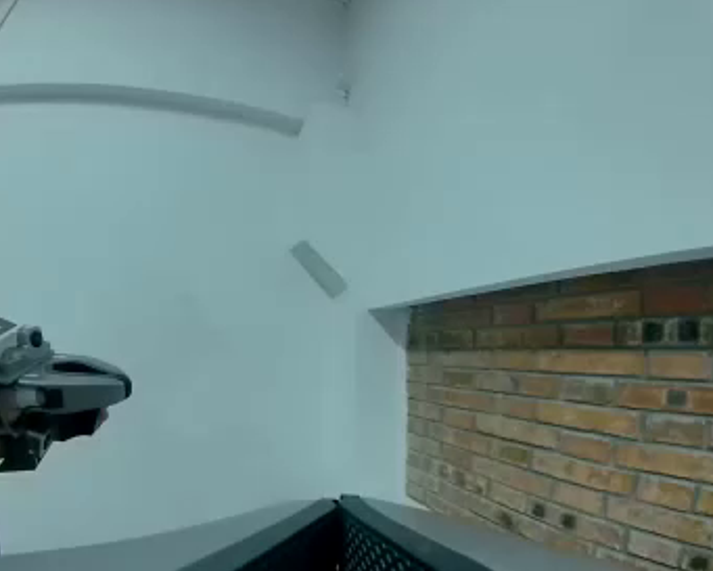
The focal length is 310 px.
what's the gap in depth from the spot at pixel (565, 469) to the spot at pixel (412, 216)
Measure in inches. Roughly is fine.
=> roughly 13 inches
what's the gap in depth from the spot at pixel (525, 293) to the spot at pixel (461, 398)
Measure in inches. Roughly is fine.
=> roughly 5 inches
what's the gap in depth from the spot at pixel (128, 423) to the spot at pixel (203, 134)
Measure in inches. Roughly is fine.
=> roughly 11 inches
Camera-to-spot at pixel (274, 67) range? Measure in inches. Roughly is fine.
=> roughly 45 inches
